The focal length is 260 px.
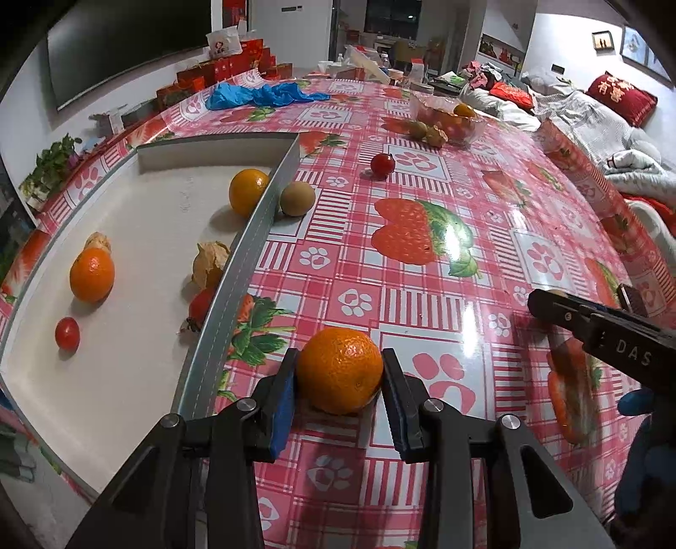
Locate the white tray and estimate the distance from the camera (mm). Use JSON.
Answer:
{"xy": [249, 245], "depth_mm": 138}

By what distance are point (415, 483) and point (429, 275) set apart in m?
0.127

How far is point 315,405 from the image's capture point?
10.2 cm

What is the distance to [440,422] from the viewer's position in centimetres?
6.8

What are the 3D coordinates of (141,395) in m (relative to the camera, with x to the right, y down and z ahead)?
(-0.109, 0.058, 0.103)

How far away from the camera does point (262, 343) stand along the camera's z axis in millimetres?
133

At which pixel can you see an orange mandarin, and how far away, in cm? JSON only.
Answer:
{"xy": [341, 378], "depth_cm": 9.4}

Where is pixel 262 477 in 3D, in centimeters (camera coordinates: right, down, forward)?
(-3.6, 8.7, 9.3)

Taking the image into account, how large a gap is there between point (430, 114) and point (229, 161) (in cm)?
27.4

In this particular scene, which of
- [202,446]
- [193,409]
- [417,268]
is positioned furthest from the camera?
[417,268]

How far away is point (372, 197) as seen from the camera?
213 millimetres

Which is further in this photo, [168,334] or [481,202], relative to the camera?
[481,202]

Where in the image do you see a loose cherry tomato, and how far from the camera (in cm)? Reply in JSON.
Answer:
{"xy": [382, 163], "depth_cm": 22.0}

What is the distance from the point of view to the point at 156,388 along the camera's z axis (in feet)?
0.353

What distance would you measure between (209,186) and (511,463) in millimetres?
270

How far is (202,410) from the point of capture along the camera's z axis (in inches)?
3.76

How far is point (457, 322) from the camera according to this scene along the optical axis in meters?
0.149

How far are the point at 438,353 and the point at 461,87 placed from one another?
8.362 ft

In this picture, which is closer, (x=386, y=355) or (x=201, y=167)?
(x=386, y=355)

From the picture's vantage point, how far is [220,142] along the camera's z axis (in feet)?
0.697
